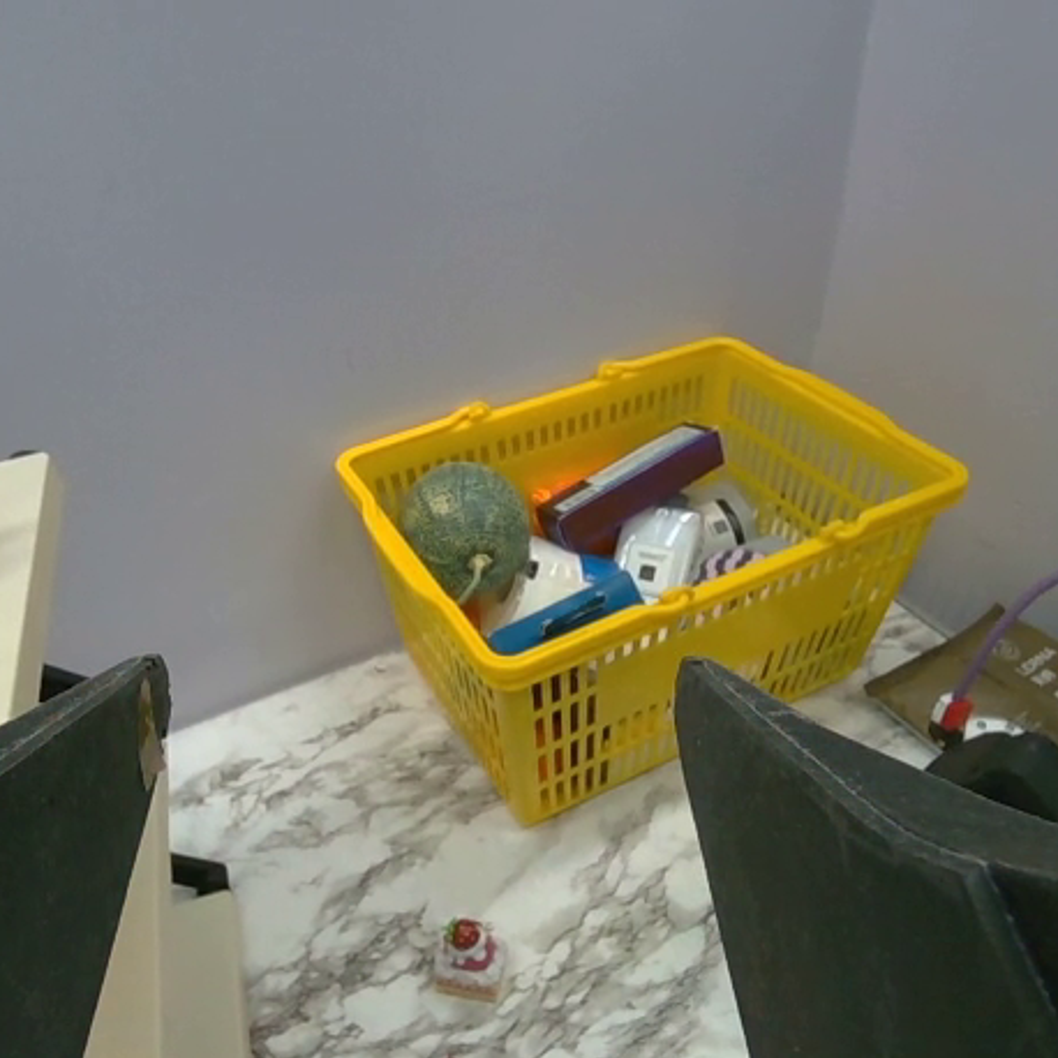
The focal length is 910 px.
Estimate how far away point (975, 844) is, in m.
0.073
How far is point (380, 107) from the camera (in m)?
0.672
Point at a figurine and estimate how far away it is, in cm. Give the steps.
Pixel: (467, 959)
Endpoints: (437, 951), (505, 966)
Apparent size = √((505 − 437)² + (966 − 951)²) = 70 px
Actual size ≈ 5.1 cm
Distance from the camera = focal length × actual size ÷ apparent size = 910 × 5.1 ÷ 70 = 66.3 cm
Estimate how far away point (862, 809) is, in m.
0.083
